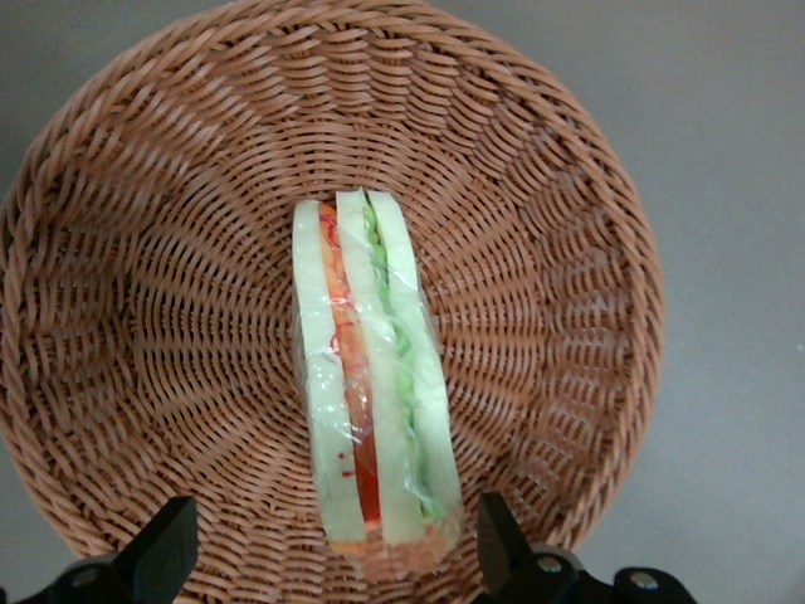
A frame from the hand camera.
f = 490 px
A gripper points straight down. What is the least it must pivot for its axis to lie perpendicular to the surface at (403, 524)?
Roughly 3°.
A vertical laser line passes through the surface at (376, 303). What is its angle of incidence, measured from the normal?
Roughly 45°.
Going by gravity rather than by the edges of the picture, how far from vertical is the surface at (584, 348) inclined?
Roughly 26°.
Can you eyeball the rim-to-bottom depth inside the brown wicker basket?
Roughly 5.0 cm.
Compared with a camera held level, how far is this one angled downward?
Roughly 83°.
